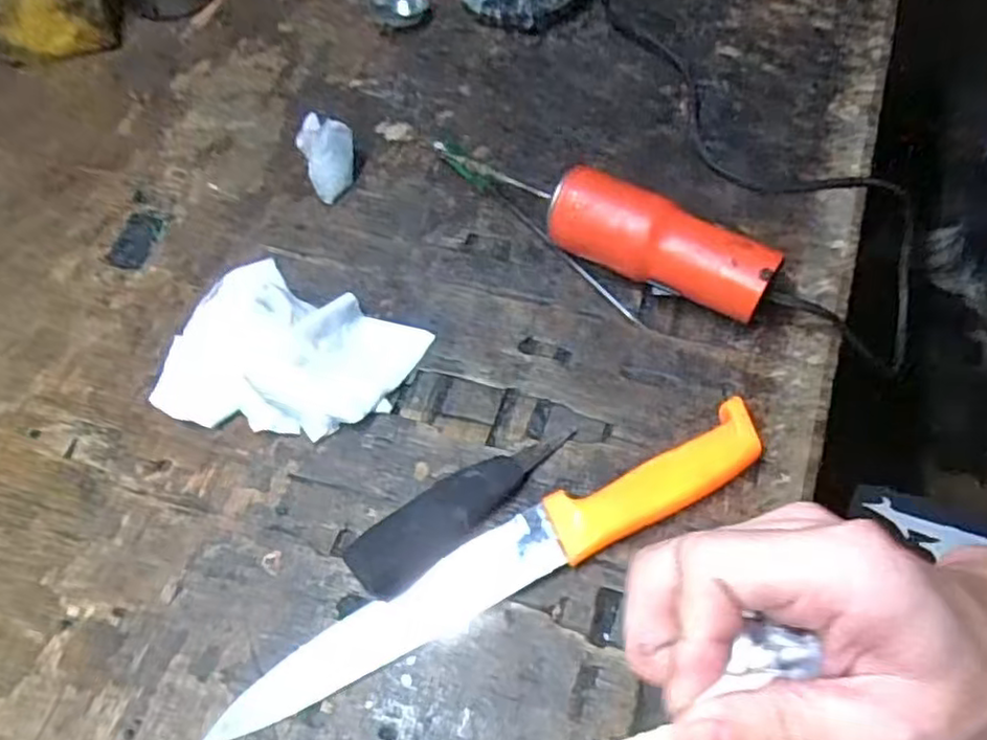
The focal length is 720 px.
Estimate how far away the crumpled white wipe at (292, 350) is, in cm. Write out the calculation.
Edges: (185, 323), (389, 411)
True size parallel to the image plane ≈ 12.3 cm
Size in pixels = √((389 − 185)² + (411 − 323)²) = 222 px
Depth = focal length × true size / size in pixels = 720 × 12.3 / 222 = 39.9 cm
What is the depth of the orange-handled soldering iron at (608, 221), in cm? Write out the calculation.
Edges: (433, 145), (771, 284)
True size parallel to the image plane ≈ 21.0 cm
Size in pixels = √((771 − 433)² + (284 − 145)²) = 365 px
Depth = focal length × true size / size in pixels = 720 × 21.0 / 365 = 41.4 cm
